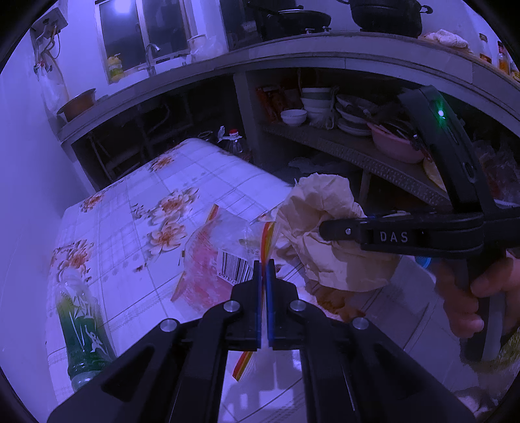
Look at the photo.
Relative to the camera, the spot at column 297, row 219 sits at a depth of 19 cm.
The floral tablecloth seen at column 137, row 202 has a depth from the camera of 41 cm.
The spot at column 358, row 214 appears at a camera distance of 16 cm.
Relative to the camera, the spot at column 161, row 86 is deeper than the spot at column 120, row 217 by 42 cm.
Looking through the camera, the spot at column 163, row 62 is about 103 cm away.
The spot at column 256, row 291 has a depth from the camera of 9 cm.
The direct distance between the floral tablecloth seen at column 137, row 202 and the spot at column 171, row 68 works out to 136 cm.
